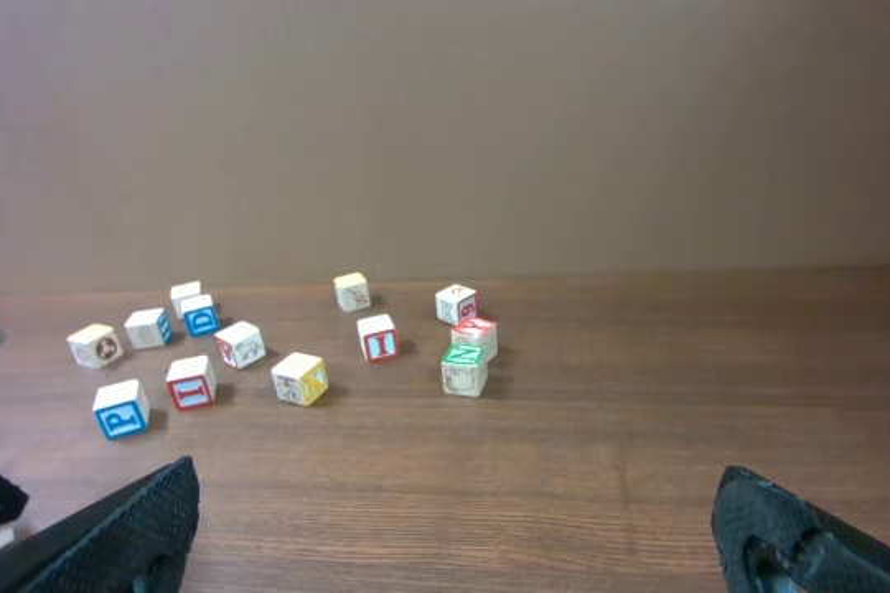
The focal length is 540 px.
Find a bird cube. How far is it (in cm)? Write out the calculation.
Location: (122, 406)
Opposite edges: (115, 384), (128, 435)
Apparent size = √((128 - 115)² + (435 - 384)²) = 53 px
Real size ≈ 4.1 cm
Distance from the camera = focal length × real size / apparent size = 540 × 4.1 / 53 = 41.8 cm
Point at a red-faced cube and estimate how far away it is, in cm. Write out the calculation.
Location: (379, 340)
Opposite edges: (373, 316), (383, 358)
Apparent size = √((383 - 373)² + (358 - 316)²) = 43 px
Real size ≈ 3.9 cm
Distance from the camera = focal length × real size / apparent size = 540 × 3.9 / 43 = 49.0 cm
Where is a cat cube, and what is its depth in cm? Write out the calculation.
Location: (192, 378)
Opposite edges: (187, 360), (196, 407)
Apparent size = √((196 - 187)² + (407 - 360)²) = 48 px
Real size ≈ 3.9 cm
Distance from the camera = focal length × real size / apparent size = 540 × 3.9 / 48 = 43.9 cm
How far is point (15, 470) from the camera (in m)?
0.387
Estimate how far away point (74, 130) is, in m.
0.595
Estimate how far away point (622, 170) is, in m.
0.567
